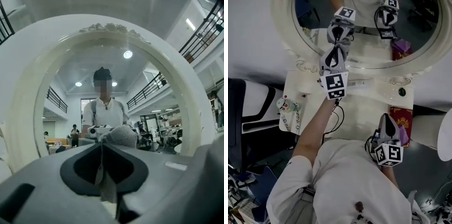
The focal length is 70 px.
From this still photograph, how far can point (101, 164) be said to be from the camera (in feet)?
0.326

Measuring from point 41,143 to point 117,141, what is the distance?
142 mm

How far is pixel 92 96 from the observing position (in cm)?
616.9

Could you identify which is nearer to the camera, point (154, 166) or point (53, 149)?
point (154, 166)

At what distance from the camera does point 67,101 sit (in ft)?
17.573

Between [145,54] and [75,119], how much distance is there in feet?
19.531

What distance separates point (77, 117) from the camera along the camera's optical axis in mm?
5373

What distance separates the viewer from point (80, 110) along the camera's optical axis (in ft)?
18.328

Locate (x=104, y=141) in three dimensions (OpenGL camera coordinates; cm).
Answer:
(-1.2, -5.0, -11.4)

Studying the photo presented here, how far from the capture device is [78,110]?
5.527 meters

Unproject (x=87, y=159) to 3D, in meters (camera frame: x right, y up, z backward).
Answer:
(-0.026, -0.056, -0.071)

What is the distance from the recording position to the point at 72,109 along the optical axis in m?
5.358

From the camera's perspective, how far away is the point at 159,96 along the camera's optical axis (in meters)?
3.741

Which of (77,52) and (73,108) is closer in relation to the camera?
(77,52)

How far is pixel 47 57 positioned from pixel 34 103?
0.121 metres

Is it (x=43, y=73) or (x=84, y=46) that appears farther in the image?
(x=84, y=46)

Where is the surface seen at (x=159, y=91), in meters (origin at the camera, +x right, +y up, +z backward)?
(2.684, 1.104, -3.684)

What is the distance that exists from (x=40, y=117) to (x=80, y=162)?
12.6 centimetres

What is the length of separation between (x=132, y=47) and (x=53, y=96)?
4708mm

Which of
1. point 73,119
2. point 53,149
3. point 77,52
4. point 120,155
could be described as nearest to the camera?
point 120,155

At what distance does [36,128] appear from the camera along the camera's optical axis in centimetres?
8.7

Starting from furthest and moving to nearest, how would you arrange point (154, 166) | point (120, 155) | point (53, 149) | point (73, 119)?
point (73, 119) > point (53, 149) > point (120, 155) > point (154, 166)

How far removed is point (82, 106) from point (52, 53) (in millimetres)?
6115
